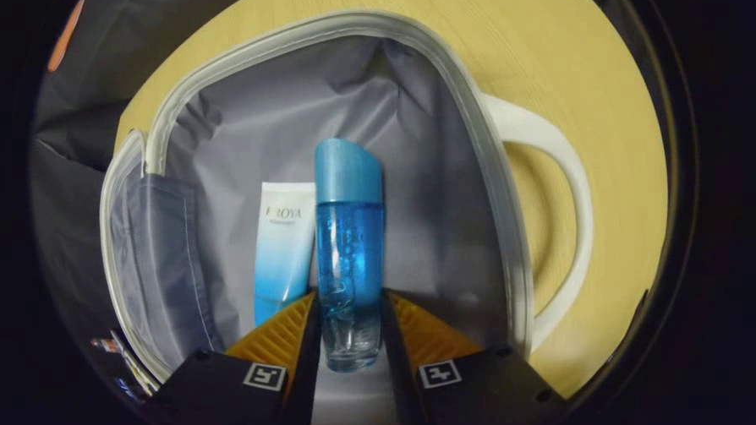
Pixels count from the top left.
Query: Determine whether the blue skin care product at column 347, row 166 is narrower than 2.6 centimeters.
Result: no
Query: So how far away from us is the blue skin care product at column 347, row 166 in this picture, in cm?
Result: That's 16.6 centimeters.
